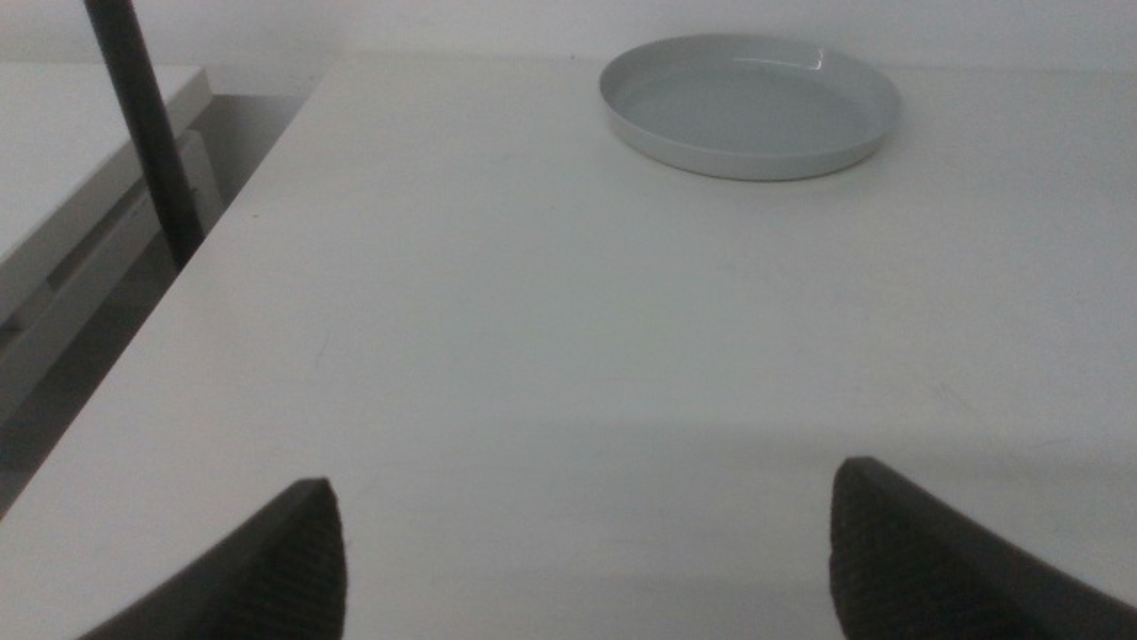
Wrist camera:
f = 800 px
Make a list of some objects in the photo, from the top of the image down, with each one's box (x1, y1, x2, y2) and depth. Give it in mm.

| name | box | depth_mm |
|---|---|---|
| black metal pole | [83, 0, 204, 270] | 354 |
| gray round plate | [600, 34, 901, 180] | 526 |
| white table | [0, 55, 1137, 638] | 327 |
| white table | [0, 62, 211, 420] | 487 |

